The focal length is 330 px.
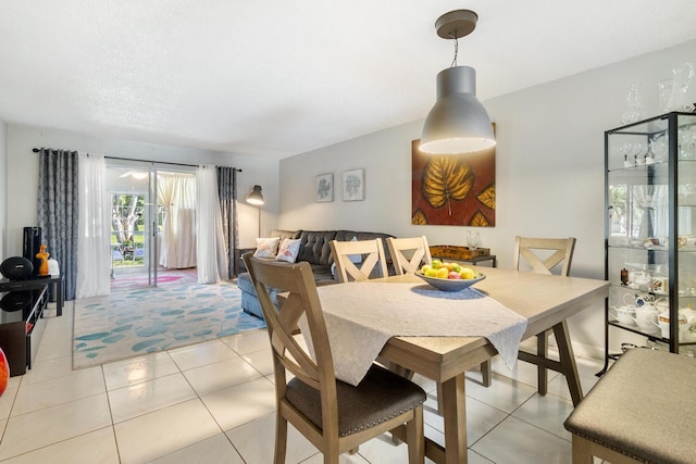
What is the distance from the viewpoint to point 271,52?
2391 mm

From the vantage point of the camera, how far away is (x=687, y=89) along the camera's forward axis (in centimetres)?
220

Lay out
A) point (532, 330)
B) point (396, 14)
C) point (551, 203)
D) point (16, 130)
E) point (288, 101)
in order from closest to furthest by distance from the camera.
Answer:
point (532, 330) → point (396, 14) → point (551, 203) → point (288, 101) → point (16, 130)

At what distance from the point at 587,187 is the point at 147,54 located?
138 inches

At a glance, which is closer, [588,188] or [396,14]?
[396,14]

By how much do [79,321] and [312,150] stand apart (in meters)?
3.90

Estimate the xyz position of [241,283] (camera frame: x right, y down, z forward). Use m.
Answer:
(-1.26, 0.61, 3.94)

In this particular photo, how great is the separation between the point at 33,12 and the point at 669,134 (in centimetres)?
385

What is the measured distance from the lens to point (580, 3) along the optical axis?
72.7 inches

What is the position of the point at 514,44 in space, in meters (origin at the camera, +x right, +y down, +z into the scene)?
(1.13, -1.28, 2.25)

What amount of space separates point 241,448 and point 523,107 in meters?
3.34

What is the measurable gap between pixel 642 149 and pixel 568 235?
0.77 meters

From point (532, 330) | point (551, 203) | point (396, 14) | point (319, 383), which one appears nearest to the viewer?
point (319, 383)

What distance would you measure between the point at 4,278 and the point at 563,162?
17.9 ft

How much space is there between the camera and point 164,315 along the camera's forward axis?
150 inches

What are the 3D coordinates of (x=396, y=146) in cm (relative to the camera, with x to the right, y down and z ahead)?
(61, -108, 417)

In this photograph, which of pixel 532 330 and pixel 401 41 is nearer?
pixel 532 330

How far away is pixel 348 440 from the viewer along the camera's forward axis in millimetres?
1066

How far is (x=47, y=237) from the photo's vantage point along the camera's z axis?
4.38 meters

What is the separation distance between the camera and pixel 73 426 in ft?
5.90

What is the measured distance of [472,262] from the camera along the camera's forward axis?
2.97 metres

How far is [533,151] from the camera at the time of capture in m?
2.94
